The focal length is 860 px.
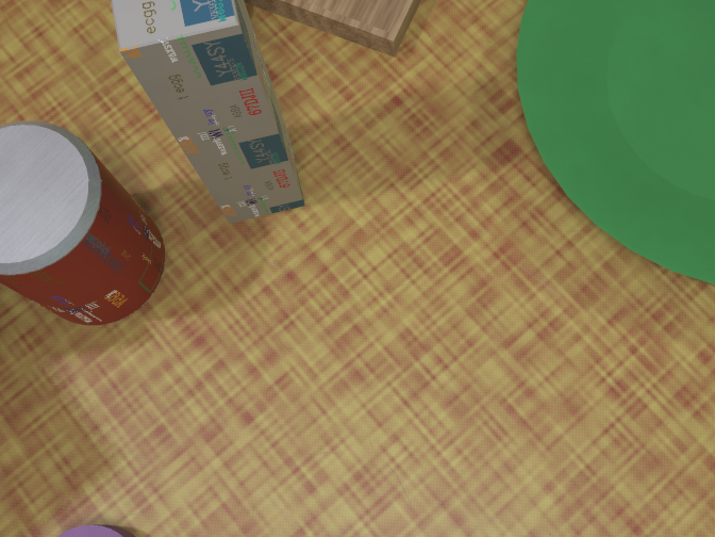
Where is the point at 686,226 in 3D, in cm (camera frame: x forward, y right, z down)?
(46.7, 18.2, -2.3)

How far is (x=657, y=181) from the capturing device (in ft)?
1.579

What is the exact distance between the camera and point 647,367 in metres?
0.458

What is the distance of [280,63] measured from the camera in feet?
1.724

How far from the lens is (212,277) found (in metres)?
0.490

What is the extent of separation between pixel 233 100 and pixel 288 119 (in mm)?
148

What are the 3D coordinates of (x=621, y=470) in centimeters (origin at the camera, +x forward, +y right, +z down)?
(44.4, 13.8, 10.6)

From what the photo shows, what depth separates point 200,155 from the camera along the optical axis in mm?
409

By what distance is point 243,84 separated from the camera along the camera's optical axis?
358 mm

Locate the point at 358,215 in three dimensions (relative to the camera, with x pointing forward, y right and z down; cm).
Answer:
(49.4, 0.0, -3.0)

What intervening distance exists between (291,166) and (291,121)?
0.078 meters

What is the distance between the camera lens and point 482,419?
456 millimetres

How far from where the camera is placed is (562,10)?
1.655 ft

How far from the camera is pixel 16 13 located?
54.8 centimetres

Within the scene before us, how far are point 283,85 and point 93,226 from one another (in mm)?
175
